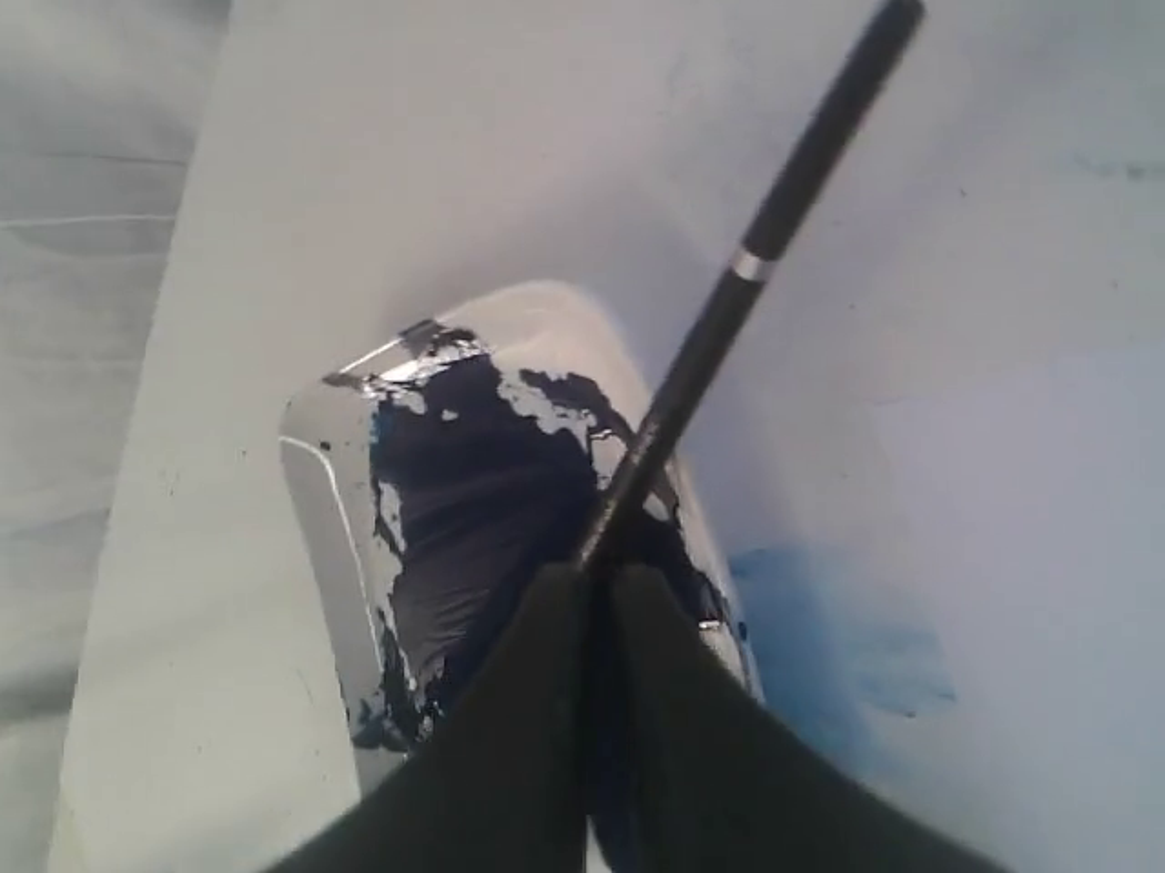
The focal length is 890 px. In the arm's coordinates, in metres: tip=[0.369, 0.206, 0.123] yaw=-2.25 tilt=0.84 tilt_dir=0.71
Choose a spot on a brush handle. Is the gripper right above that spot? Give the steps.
Brush handle: pixel (871, 53)
Where the gripper would land: (971, 481)
Offset right in the image ≈ -0.035 m
Offset up in the image ≈ 0.091 m
Image right, in the arm's axes = (cos(yaw), sin(yaw)) = (cos(-2.25), sin(-2.25)) = (-0.628, -0.778)
Image up, in the arm's axes = (-sin(yaw), cos(yaw)) = (0.778, -0.628)
Move = offset right × image right + offset up × image up = -0.035 × (-0.628, -0.778) + 0.091 × (0.778, -0.628) = (0.093, -0.030) m
Target = tip + move = (0.369, 0.206) + (0.093, -0.030) = (0.462, 0.176) m
Length of the move = √(0.093² + (-0.030)²) = 0.098 m
Lined up (within 0.02 m)? 0.098 ≥ 0.02, so no
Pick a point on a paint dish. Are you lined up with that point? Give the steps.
Paint dish: pixel (450, 459)
Where the gripper would land: (971, 481)
Offset right in the image ≈ -0.186 m
Offset up in the image ≈ -0.037 m (measured in the arm's xy plane; from this camera angle, the point appears above the landing spot)
Image right, in the arm's axes = (cos(yaw), sin(yaw)) = (cos(-2.25), sin(-2.25)) = (-0.628, -0.778)
Image up, in the arm's axes = (-sin(yaw), cos(yaw)) = (0.778, -0.628)
Move = offset right × image right + offset up × image up = -0.186 × (-0.628, -0.778) + (-0.037) × (0.778, -0.628) = (0.088, 0.168) m
Target = tip + move = (0.369, 0.206) + (0.088, 0.168) = (0.457, 0.374) m
Length of the move = √(0.088² + 0.168²) = 0.190 m
Lined up (within 0.02 m)? 0.190 ≥ 0.02, so no
